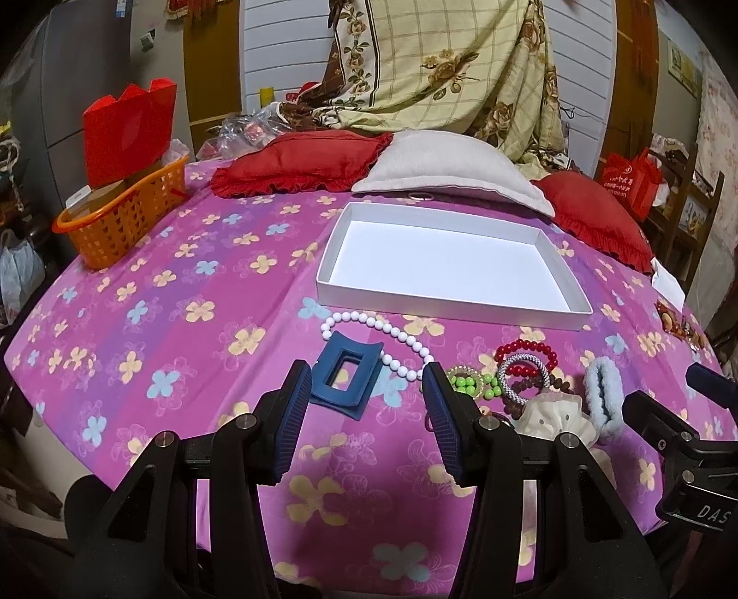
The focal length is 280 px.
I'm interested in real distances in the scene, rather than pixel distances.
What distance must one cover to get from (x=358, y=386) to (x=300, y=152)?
534 millimetres

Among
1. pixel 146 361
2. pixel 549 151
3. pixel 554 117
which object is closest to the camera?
pixel 146 361

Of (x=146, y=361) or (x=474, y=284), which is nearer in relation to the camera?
(x=146, y=361)

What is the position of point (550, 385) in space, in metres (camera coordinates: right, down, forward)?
(0.187, 0.085, 0.234)

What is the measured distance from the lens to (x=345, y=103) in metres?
0.88

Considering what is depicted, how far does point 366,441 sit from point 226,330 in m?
0.18

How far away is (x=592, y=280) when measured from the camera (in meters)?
0.37

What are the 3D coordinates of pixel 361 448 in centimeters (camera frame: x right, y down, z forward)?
(-0.3, 11.2, 19.8)

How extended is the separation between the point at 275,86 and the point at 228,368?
1273 mm

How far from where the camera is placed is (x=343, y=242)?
0.40 metres

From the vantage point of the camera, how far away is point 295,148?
1.823 ft

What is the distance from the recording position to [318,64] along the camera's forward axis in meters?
0.88

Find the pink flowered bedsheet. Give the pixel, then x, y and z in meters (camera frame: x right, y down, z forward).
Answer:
(162, 323), at (-0.245, 0.026, 0.279)

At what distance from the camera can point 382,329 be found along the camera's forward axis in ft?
0.93

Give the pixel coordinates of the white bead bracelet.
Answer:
[392,341]

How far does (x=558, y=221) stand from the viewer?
0.50m

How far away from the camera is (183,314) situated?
0.957 ft

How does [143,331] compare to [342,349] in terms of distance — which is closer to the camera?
[342,349]

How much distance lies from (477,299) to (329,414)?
215 mm
